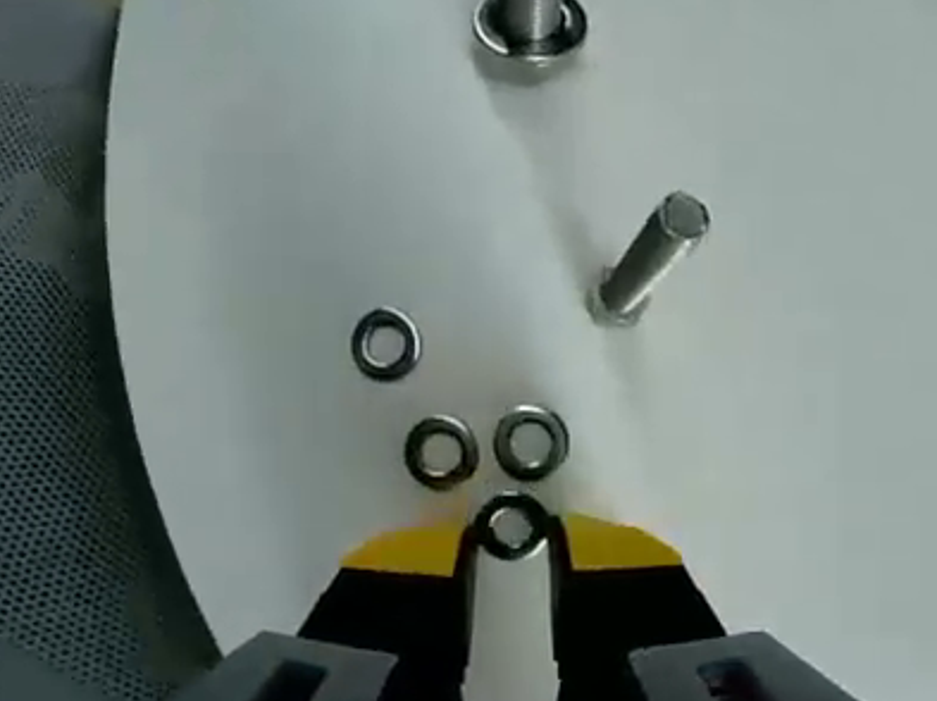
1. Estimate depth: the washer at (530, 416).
130 mm
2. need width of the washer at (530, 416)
19 mm
